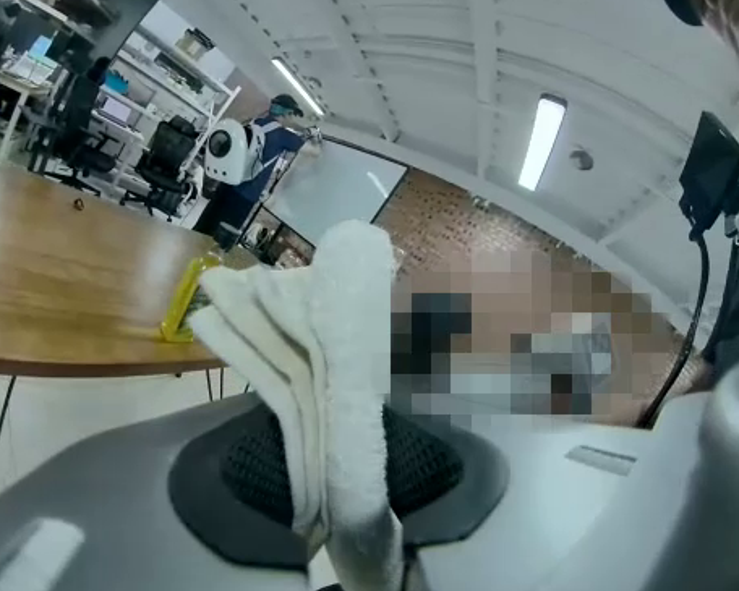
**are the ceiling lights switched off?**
No, the ceiling lights are on.

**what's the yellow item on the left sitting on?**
It's sitting on the wooden table.

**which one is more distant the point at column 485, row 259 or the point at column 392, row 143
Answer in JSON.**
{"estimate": "point at column 392, row 143"}

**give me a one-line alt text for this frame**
Wrist-camera view of a folded white cloth up close, with a wooden table, office chairs and a person wearing a backpack behind it.

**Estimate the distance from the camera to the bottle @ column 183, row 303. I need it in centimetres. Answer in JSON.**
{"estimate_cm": 30}

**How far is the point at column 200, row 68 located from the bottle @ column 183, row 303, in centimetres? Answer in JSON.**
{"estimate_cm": 363}

